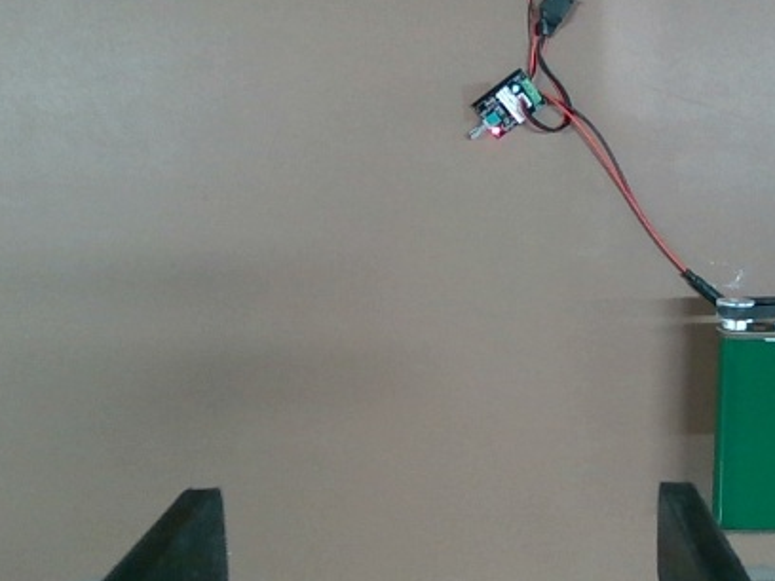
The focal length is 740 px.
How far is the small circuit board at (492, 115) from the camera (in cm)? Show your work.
True size: about 6.4 cm
Edges: (469, 133), (533, 86)
Apparent size = sqrt((533 - 469)^2 + (133 - 86)^2) = 79 px
Distance = focal length * true size / apparent size = 740 * 6.4 / 79 = 59.9 cm
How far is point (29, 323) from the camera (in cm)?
60.8
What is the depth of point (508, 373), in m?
0.617
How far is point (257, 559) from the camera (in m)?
0.628
